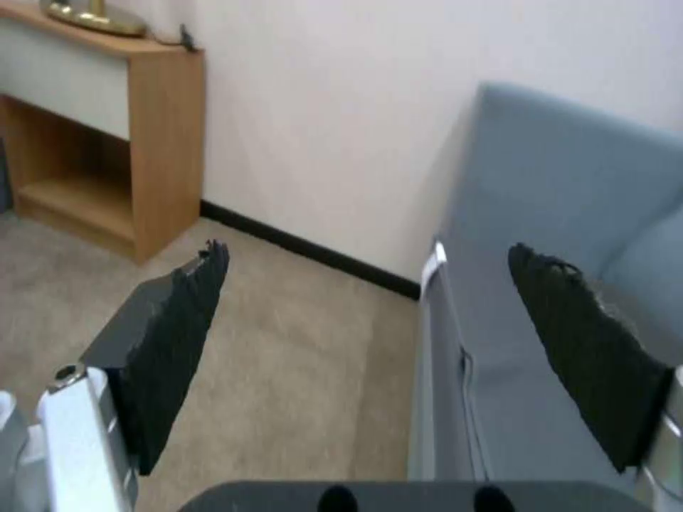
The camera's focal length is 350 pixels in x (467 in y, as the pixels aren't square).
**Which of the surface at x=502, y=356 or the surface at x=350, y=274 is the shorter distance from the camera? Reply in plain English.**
The surface at x=502, y=356 is nearer the lens.

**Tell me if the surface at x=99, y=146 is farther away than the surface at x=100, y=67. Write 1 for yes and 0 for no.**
1

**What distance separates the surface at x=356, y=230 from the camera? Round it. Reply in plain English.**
Estimated at 118 centimeters.

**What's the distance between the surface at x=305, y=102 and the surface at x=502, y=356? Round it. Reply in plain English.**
It's about 81 centimeters.

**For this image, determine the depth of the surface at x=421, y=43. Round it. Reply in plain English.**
96 centimeters from the camera.

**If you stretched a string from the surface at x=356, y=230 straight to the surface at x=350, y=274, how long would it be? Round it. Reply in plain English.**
Around 13 centimeters.

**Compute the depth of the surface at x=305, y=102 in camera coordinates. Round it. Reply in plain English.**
Its depth is about 107 centimeters.

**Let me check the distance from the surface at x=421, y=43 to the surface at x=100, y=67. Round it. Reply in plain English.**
It comes to 81 centimeters.

